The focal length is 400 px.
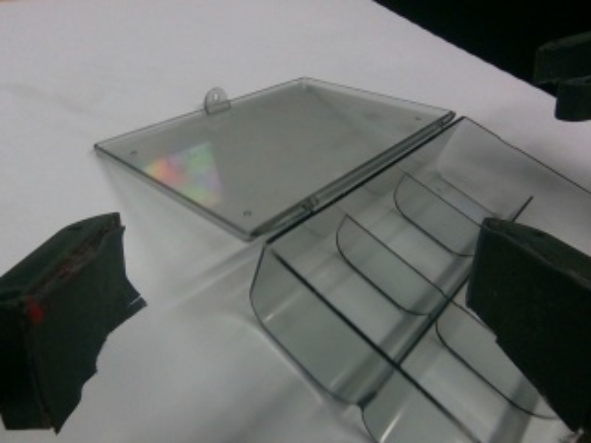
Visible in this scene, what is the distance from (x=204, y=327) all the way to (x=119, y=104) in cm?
16.7

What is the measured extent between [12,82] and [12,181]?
0.094 metres

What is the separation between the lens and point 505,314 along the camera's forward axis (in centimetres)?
8.5

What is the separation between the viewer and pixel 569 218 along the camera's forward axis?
9.70 inches

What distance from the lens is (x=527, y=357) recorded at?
0.079 metres

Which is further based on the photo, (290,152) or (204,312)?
(290,152)

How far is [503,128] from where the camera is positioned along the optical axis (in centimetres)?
36.9

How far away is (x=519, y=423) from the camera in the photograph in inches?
6.80

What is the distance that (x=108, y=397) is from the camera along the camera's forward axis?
0.137m

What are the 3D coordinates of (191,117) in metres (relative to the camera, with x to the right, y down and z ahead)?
(-0.069, -0.069, 0.261)

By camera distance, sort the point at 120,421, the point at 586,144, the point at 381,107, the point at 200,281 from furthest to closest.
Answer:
the point at 586,144 → the point at 381,107 → the point at 200,281 → the point at 120,421

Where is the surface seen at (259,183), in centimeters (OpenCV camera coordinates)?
(-2.2, -2.2, 23.5)

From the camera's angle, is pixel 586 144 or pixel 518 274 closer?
pixel 518 274

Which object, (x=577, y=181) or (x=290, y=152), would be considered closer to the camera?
(x=290, y=152)

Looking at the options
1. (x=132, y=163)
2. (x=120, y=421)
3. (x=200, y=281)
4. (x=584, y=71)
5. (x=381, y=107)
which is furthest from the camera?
(x=381, y=107)

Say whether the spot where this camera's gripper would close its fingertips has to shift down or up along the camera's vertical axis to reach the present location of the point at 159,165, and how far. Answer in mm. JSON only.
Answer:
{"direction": "up", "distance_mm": 40}

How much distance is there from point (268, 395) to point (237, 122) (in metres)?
0.180

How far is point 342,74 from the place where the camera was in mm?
362

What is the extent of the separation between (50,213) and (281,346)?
12.5 centimetres

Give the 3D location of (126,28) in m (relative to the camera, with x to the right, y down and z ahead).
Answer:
(-0.141, -0.161, 0.321)

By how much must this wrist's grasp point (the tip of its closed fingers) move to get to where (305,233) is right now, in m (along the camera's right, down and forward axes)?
(0.004, -0.002, 0.056)

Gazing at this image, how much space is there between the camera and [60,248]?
74 millimetres

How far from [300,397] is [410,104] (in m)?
0.267

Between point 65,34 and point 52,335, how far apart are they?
12.29 inches

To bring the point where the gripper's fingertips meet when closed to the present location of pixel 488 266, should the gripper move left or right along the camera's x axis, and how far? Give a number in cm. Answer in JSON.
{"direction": "right", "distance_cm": 4.2}

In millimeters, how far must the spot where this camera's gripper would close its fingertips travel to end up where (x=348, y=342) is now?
45

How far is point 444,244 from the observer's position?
238 mm
